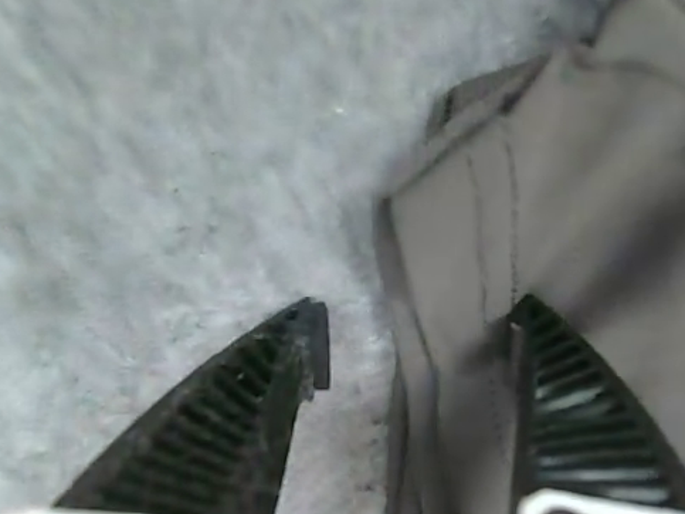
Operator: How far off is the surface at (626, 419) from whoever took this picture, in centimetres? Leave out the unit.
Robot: 9.1
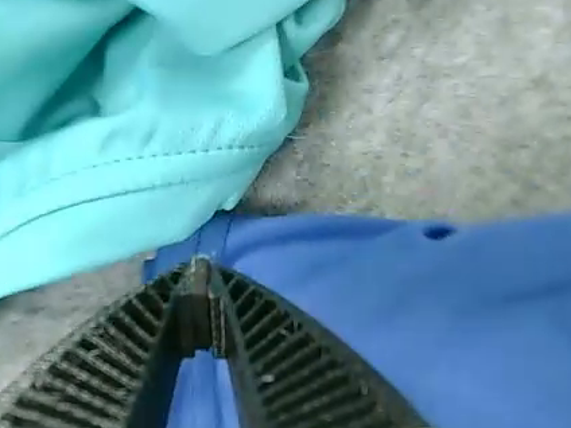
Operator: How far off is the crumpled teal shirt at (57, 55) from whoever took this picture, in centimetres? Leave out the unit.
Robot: 15.5
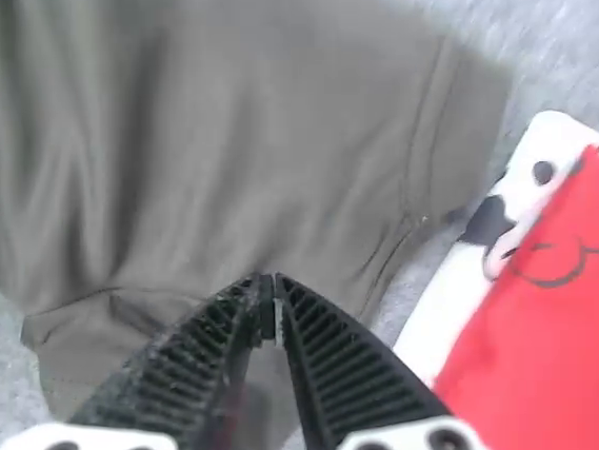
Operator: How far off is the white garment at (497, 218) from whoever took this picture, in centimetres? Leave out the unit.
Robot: 18.3
